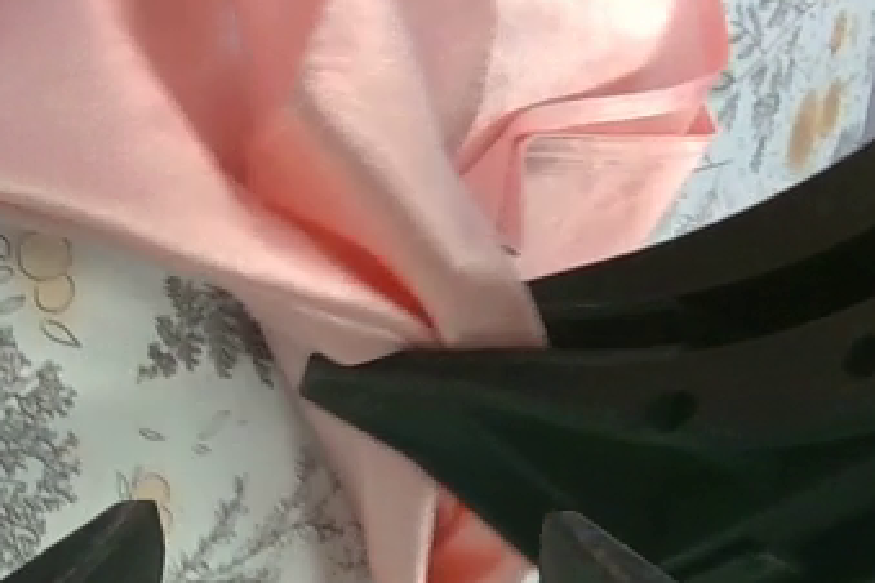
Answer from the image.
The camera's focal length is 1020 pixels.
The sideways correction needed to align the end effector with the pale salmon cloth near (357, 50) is 0.1cm to the right.
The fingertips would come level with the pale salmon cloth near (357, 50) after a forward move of 6.5cm.
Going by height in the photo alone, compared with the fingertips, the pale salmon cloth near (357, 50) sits higher.
